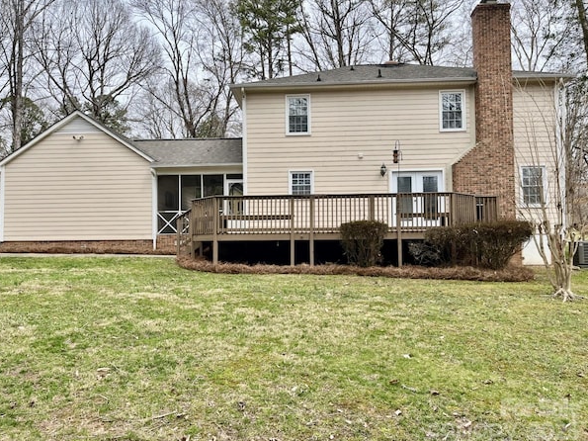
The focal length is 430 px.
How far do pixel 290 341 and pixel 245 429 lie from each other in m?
1.65

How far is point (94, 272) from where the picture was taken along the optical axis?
8.47 metres

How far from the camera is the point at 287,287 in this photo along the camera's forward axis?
7185 millimetres

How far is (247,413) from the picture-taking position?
112 inches

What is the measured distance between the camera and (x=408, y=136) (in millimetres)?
12688

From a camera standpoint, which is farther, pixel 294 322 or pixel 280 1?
pixel 280 1

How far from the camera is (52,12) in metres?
24.2

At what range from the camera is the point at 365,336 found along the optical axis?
14.6ft

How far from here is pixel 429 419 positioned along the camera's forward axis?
110 inches

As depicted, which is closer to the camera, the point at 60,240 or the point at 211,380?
the point at 211,380

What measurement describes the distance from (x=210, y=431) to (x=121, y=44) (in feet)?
93.9

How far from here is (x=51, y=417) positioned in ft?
8.99

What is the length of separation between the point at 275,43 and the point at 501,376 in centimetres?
2223

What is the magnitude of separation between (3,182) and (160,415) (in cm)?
1449

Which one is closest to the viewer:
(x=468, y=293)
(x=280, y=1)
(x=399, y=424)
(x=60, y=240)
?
(x=399, y=424)

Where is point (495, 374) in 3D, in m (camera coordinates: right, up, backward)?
(1.65, -1.26, -3.54)

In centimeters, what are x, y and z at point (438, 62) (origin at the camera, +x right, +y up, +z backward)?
(764, 835, -2279)

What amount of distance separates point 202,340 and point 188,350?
0.95 feet

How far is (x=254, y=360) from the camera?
12.4ft

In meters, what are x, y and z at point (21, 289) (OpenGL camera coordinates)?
(-4.17, -1.05, -6.48)

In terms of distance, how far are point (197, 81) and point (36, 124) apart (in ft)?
36.9

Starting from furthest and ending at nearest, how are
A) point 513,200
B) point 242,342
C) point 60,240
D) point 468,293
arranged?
point 60,240
point 513,200
point 468,293
point 242,342

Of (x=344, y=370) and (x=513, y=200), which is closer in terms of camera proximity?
(x=344, y=370)
